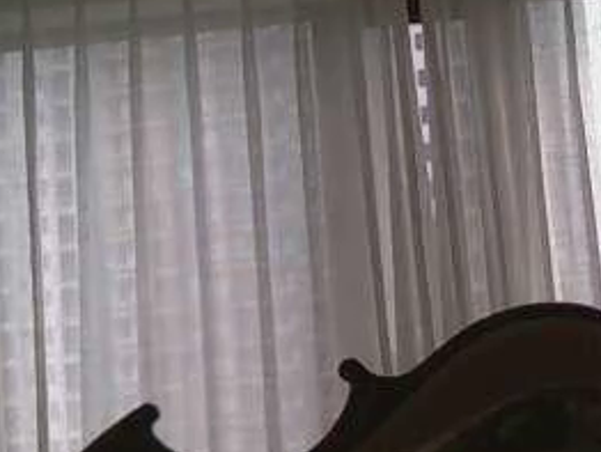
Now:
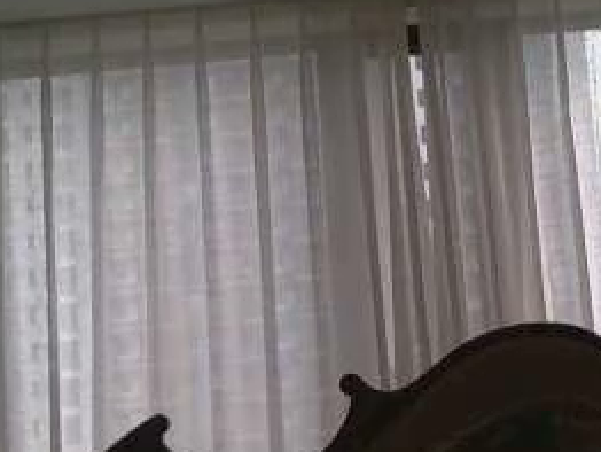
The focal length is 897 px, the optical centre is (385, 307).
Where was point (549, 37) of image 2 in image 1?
[556, 4]
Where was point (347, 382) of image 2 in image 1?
[347, 367]
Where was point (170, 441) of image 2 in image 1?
[162, 431]
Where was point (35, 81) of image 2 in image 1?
[16, 54]
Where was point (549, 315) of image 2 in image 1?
[557, 296]
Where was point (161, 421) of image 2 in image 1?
[150, 410]
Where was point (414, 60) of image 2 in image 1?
[414, 30]
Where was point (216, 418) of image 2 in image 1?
[213, 404]
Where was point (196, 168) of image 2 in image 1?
[186, 144]
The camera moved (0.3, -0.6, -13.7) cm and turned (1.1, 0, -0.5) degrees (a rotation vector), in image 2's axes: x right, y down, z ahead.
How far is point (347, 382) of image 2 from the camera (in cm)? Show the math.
In image 1: (347, 367)
Lens distortion: small
Without the rotation = (347, 367) rotated by (-1.1, 0, 0.5) degrees = (346, 384)
Disparity in y = 384 − 382 = 2 px, too small to triangulate
Depth ≈ 246.3 cm
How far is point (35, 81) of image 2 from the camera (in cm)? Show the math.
In image 1: (16, 54)
Lens distortion: small
Without the rotation = (16, 54) rotated by (-1.1, 0, 0.5) degrees = (20, 69)
Disparity in x = 20 − 35 = -15 px
Pixels from centre = 20 − 385 = -365 px
Depth = (focal length × move right − pixels from centre × move ahead) / disparity = (897 × 0.3 − (-365) × (-13.7)) / (-15) = (269.1 − 5000.5) / (-15) = -4731.4 / (-15) = 315.4 cm
